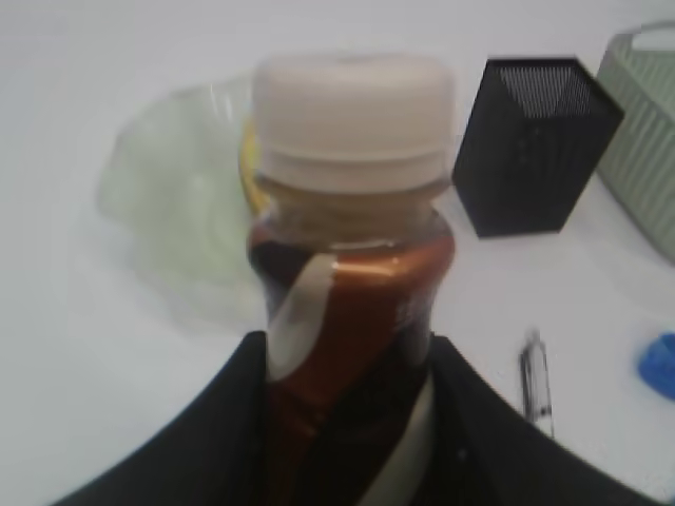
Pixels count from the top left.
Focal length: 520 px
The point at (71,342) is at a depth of 31.7 cm.
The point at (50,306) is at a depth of 33.3 cm.
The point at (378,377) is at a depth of 8.3 cm.
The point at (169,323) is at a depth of 33.2 cm.
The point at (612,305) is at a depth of 37.5 cm.
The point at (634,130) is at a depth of 41.4 cm.
